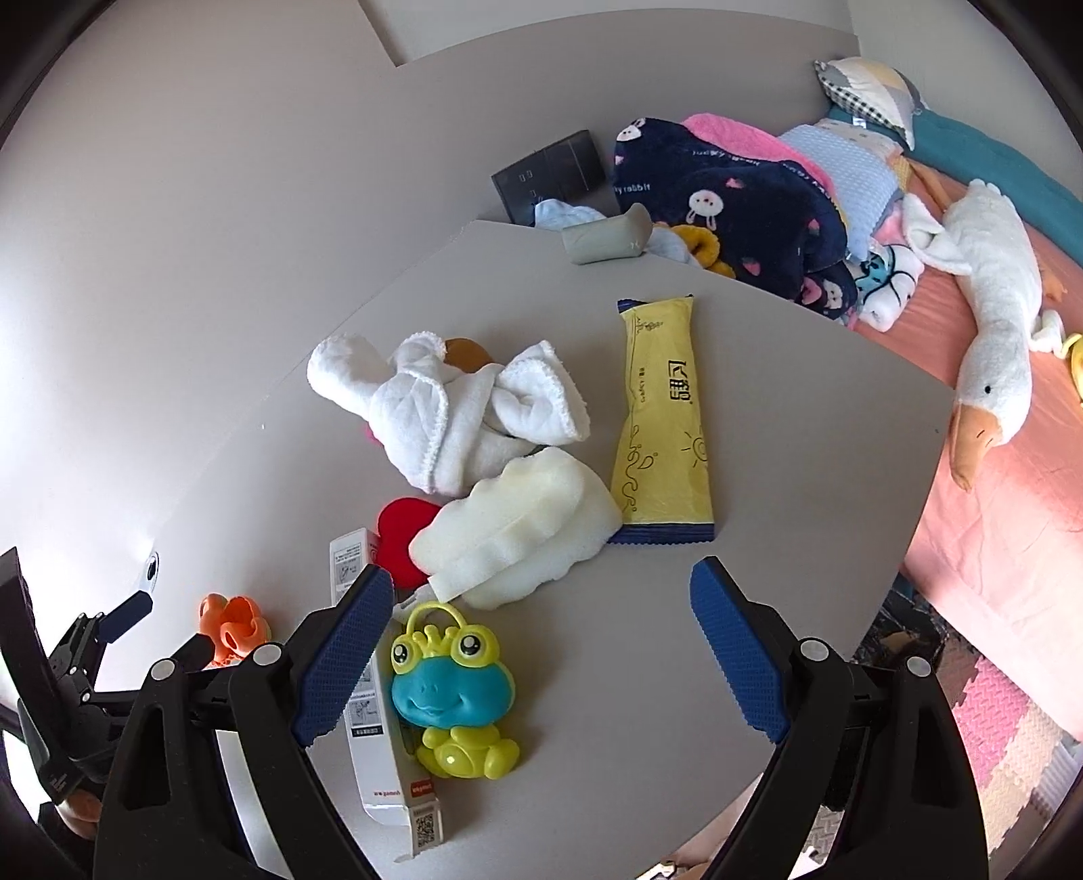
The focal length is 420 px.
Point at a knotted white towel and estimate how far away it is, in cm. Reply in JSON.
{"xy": [454, 407], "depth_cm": 18.0}
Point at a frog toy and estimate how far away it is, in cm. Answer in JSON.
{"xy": [449, 690], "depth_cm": 14.0}
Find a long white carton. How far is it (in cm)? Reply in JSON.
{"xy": [379, 712], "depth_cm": 14.4}
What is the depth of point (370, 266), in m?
0.390
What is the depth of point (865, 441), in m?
0.162
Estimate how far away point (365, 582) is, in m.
0.098
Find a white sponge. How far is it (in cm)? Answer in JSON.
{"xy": [515, 529], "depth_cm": 14.8}
